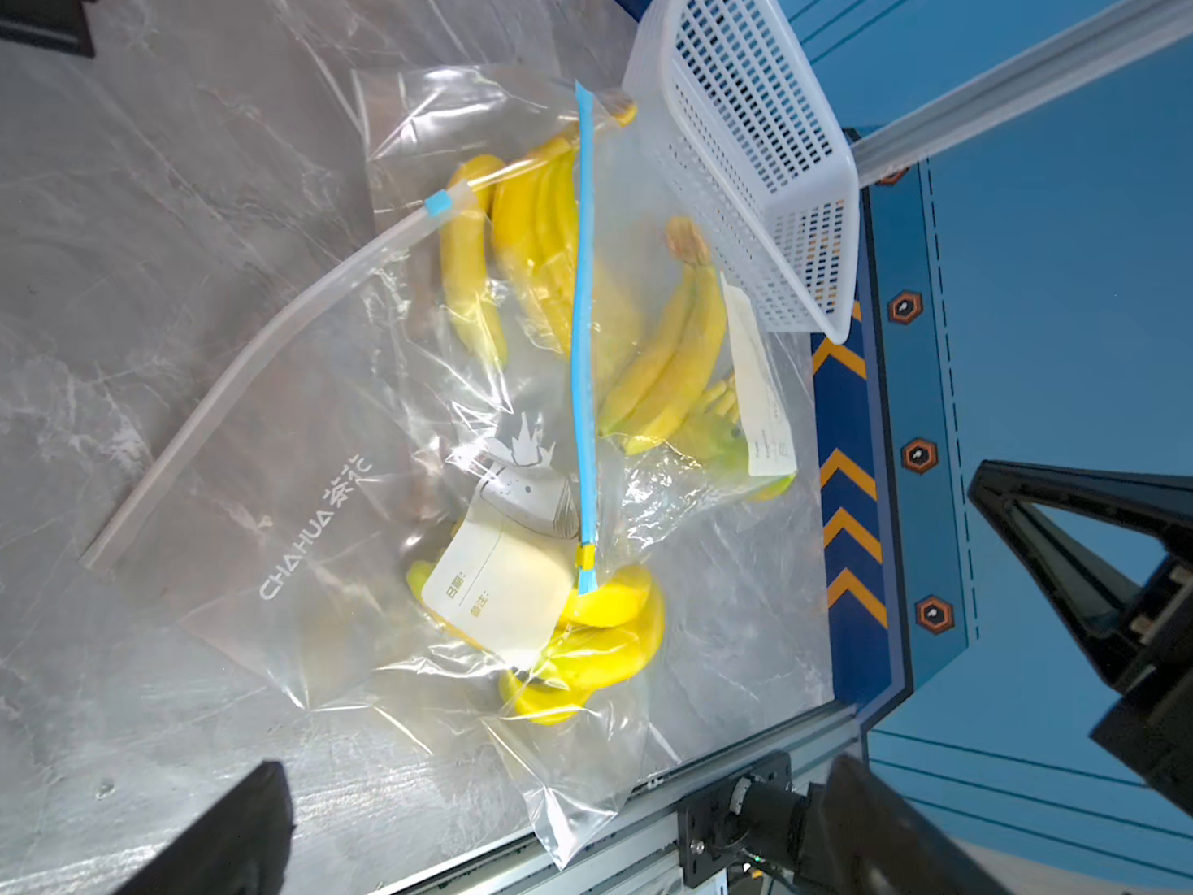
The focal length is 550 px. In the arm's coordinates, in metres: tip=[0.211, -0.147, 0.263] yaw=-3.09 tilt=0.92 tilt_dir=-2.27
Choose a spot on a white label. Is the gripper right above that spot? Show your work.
White label: pixel (500, 584)
Spot straight below the gripper: (234, 647)
Error right in the image ~ 0.103 m
Error up in the image ~ 0.029 m
Image right, in the arm's axes = (cos(yaw), sin(yaw)) = (cos(-3.09), sin(-3.09)) = (-0.999, -0.052)
Image up, in the arm's axes = (-sin(yaw), cos(yaw)) = (0.052, -0.999)
Move = error right * image right + error up * image up = 0.103 * (-0.999, -0.052) + 0.029 * (0.052, -0.999) = (-0.101, -0.034) m
Goal = tip + move = (0.211, -0.147) + (-0.101, -0.034) = (0.110, -0.181) m
Distance to move = sqrt((-0.101)**2 + (-0.034)**2) = 0.107 m
Lined up (within 0.02 m)? 0.107 >= 0.02, so no
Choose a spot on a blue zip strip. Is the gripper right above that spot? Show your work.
Blue zip strip: pixel (587, 99)
Spot straight below the gripper: (234, 647)
Error right in the image ~ 0.121 m
Error up in the image ~ 0.273 m
Image right, in the arm's axes = (cos(yaw), sin(yaw)) = (cos(-3.09), sin(-3.09)) = (-0.999, -0.052)
Image up, in the arm's axes = (-sin(yaw), cos(yaw)) = (0.052, -0.999)
Move = error right * image right + error up * image up = 0.121 * (-0.999, -0.052) + 0.273 * (0.052, -0.999) = (-0.107, -0.279) m
Goal = tip + move = (0.211, -0.147) + (-0.107, -0.279) = (0.104, -0.426) m
Distance to move = sqrt((-0.107)**2 + (-0.279)**2) = 0.299 m
Lined up (within 0.02 m)? 0.299 >= 0.02, so no
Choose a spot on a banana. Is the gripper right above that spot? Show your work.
Banana: pixel (678, 388)
Spot straight below the gripper: (234, 647)
Error right in the image ~ 0.245 m
Error up in the image ~ 0.155 m
Image right, in the arm's axes = (cos(yaw), sin(yaw)) = (cos(-3.09), sin(-3.09)) = (-0.999, -0.052)
Image up, in the arm's axes = (-sin(yaw), cos(yaw)) = (0.052, -0.999)
Move = error right * image right + error up * image up = 0.245 * (-0.999, -0.052) + 0.155 * (0.052, -0.999) = (-0.237, -0.168) m
Goal = tip + move = (0.211, -0.147) + (-0.237, -0.168) = (-0.026, -0.315) m
Distance to move = sqrt((-0.237)**2 + (-0.168)**2) = 0.291 m
Lined up (within 0.02 m)? 0.291 >= 0.02, so no
